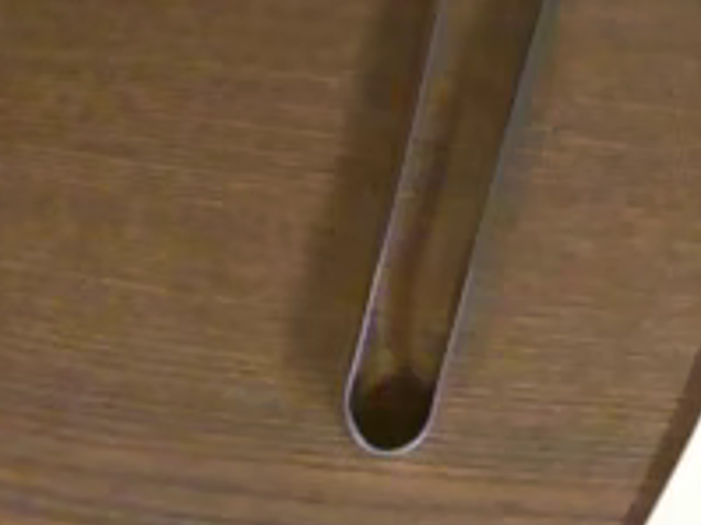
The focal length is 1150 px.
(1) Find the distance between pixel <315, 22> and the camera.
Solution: 30.6 cm
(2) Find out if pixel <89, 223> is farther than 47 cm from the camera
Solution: nope
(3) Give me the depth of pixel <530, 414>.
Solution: 28.7 cm
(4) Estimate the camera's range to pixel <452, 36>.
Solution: 30.3 cm
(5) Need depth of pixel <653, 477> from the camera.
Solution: 28.3 cm
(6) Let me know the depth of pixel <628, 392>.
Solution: 28.6 cm
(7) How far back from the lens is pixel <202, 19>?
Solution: 30.8 cm
